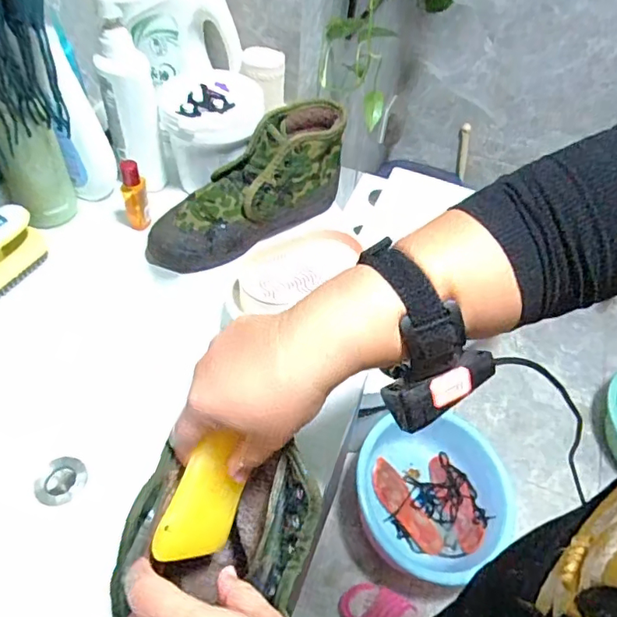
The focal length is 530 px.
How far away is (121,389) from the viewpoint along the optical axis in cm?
68.0

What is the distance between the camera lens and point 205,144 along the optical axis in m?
0.644

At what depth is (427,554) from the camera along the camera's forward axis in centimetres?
116.0

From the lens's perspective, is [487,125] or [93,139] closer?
[93,139]

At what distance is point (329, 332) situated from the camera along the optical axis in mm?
305

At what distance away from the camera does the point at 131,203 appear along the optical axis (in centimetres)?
65.1

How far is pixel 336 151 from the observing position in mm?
642

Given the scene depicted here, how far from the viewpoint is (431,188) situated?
1.398m

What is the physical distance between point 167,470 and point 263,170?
0.365m

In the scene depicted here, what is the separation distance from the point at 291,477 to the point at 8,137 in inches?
18.19

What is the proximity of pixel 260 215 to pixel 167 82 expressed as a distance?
247 mm

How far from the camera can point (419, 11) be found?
1.225 m

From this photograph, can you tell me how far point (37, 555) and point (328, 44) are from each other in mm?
796

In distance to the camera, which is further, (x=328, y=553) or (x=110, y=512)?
(x=328, y=553)

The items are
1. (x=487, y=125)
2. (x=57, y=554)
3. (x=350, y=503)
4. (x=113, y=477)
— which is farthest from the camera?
(x=487, y=125)

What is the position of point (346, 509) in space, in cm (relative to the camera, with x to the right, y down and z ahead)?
(9.1, 48.3, 127.4)

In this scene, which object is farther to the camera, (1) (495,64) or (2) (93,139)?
(1) (495,64)

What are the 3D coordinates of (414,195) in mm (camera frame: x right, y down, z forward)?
(278, -297, 1401)

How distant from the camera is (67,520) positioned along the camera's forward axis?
1.995 feet

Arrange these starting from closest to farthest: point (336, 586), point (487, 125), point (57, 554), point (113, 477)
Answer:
point (57, 554) < point (113, 477) < point (336, 586) < point (487, 125)

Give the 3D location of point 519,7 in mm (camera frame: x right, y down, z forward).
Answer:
(511, -730, 1290)

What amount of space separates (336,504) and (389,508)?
0.134 m

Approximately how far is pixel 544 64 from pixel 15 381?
1.381m
